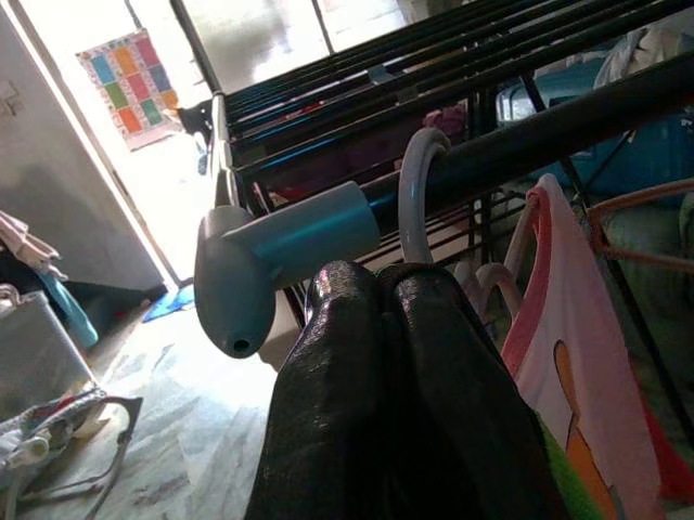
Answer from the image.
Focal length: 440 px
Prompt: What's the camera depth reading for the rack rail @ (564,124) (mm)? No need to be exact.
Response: 176mm.

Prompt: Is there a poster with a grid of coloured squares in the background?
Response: Yes, a poster with coloured squares is visible in the background.

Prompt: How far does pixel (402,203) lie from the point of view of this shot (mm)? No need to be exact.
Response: That's 142mm.

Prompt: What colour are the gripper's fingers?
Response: Black

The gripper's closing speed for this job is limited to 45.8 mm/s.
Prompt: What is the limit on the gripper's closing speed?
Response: 45.8 mm/s

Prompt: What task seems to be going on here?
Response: The gripper seems to be handling a clothes hanger on a drying rack.

